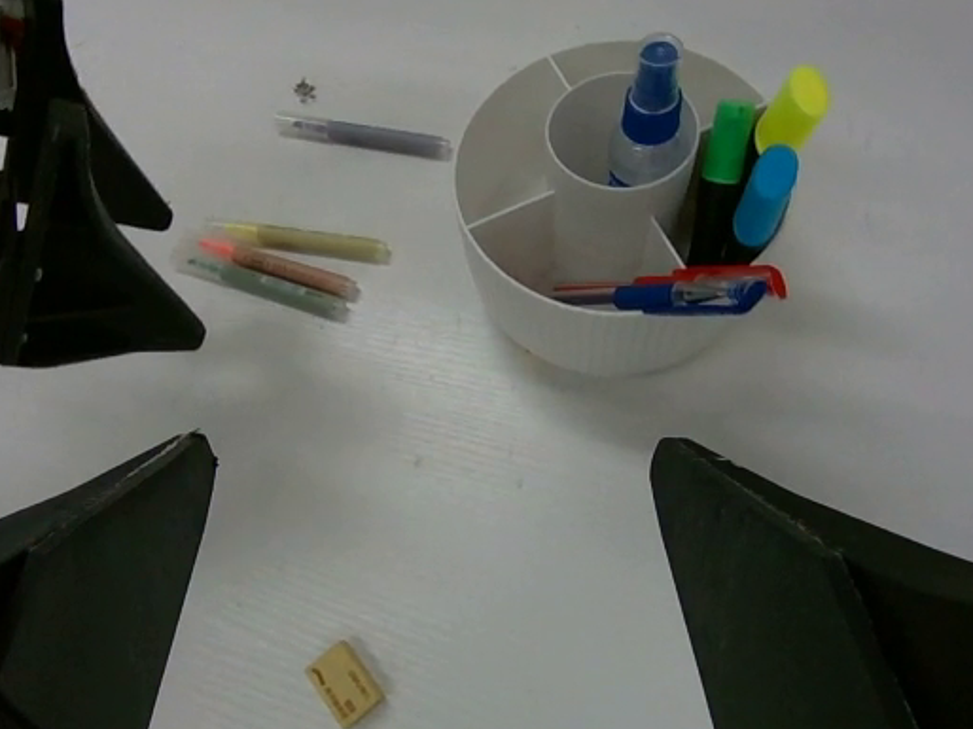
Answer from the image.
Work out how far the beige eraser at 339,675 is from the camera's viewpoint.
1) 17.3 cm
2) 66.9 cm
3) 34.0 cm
3
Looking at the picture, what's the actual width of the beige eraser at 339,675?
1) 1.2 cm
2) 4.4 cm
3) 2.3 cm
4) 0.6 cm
3
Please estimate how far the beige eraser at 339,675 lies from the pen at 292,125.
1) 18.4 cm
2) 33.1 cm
2
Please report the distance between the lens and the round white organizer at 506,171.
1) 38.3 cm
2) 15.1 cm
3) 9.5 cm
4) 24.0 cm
1
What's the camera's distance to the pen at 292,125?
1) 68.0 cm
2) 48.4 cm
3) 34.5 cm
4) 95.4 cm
2
